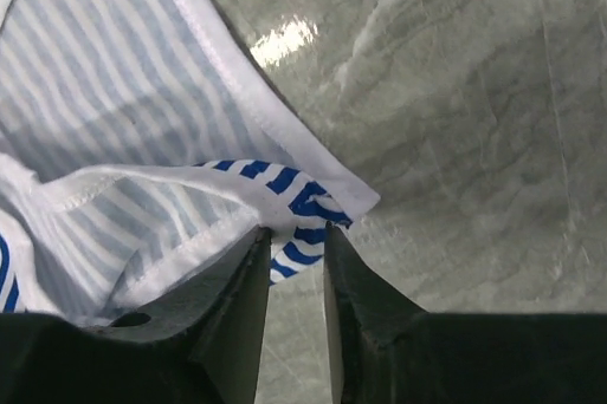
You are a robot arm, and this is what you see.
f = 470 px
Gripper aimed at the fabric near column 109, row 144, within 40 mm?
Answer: No
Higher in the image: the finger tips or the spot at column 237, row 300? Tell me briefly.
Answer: The finger tips are higher in the image.
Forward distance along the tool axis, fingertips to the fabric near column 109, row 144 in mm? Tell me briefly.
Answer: Roughly 44 mm.
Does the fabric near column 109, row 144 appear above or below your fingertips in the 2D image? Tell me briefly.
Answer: The fabric near column 109, row 144 appears above the fingertips in the 2D image.
